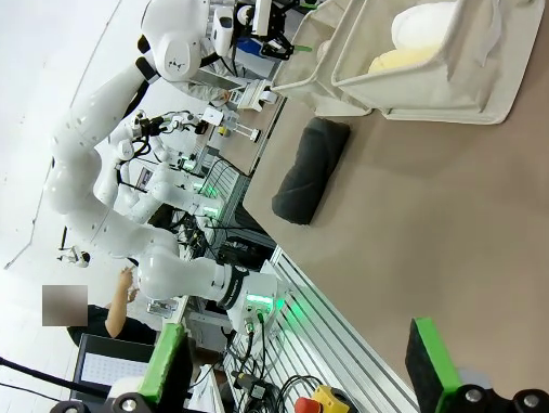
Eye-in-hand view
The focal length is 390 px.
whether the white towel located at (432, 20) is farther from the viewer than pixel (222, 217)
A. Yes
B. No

B

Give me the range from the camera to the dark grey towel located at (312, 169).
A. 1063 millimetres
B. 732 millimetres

B

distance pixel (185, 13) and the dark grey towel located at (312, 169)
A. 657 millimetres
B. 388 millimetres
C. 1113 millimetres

B

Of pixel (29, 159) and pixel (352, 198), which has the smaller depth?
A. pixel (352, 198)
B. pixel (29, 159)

A

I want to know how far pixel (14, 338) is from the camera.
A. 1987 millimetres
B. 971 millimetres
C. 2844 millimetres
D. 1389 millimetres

C

